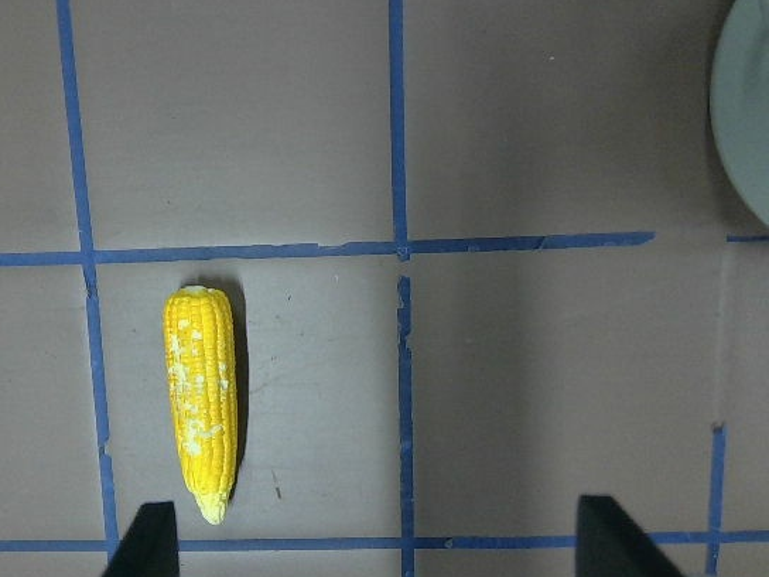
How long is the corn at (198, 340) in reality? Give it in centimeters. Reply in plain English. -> The longest measurement of the corn at (198, 340) is around 18.4 cm.
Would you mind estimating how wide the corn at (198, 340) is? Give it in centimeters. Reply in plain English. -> The physical width of the corn at (198, 340) comes out to 4.6 cm.
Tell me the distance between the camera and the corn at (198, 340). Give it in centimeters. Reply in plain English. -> Seen from the camera, the corn at (198, 340) lies at a depth of 45.3 cm.
